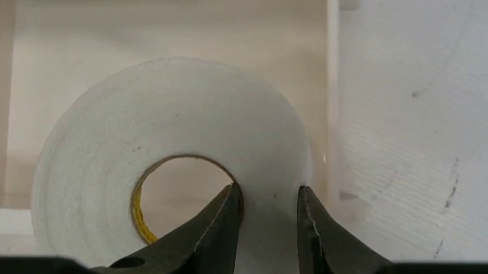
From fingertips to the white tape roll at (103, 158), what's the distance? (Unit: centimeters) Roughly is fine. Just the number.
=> 6
